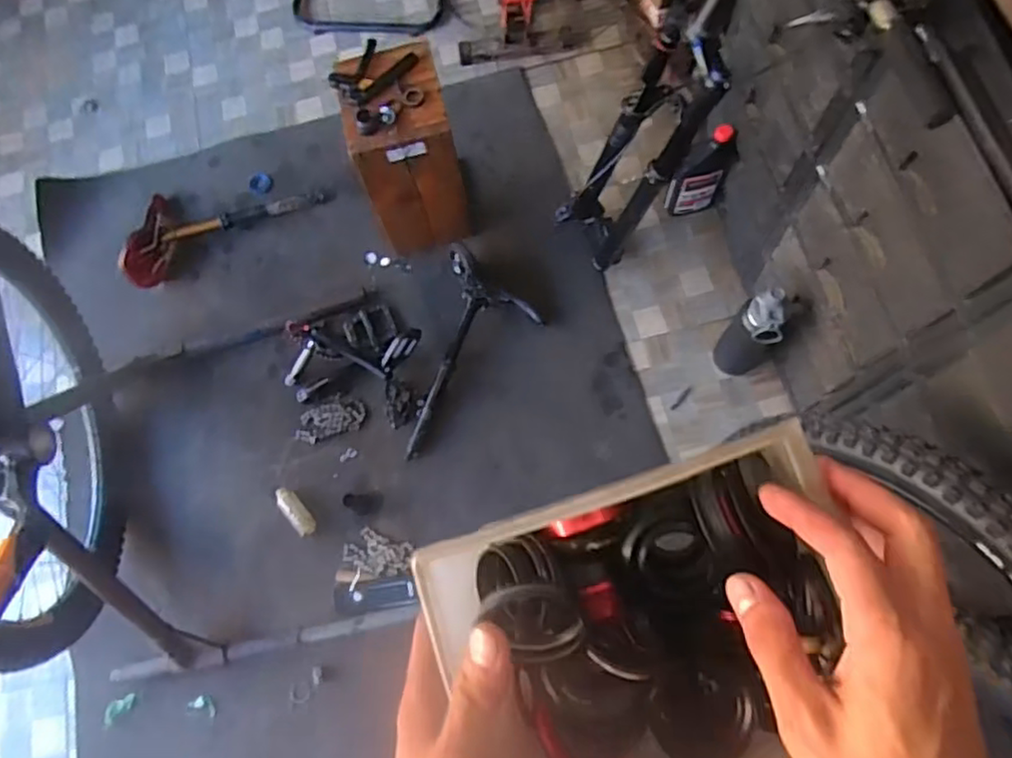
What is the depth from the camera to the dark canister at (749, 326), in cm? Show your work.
Opposite edges: (785, 291), (724, 373)
True size parallel to the image plane ≈ 20.3 cm
Size in pixels = √((785 - 724)² + (373 - 291)²) = 102 px
Focal length ≈ 660 px
Distance = focal length × true size / size in pixels = 660 × 20.3 / 102 = 131.4 cm
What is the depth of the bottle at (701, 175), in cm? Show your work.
Opposite edges: (733, 127), (670, 215)
True size parallel to the image plane ≈ 23.9 cm
Size in pixels = √((733 - 670)² + (215 - 127)²) = 108 px
Distance = focal length × true size / size in pixels = 660 × 23.9 / 108 = 146.1 cm
